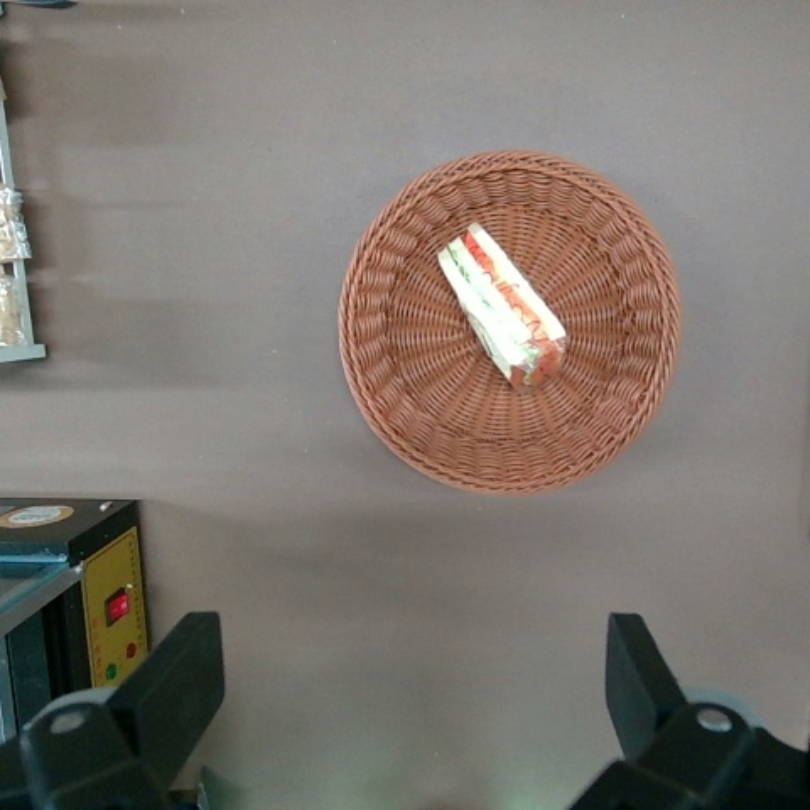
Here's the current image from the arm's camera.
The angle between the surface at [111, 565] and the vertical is 2°.
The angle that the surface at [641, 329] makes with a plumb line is 29°.
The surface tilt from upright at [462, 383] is 88°.
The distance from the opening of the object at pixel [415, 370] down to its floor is 4.6 cm.
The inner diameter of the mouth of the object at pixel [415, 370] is 27.4 cm.
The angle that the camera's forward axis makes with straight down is 11°.
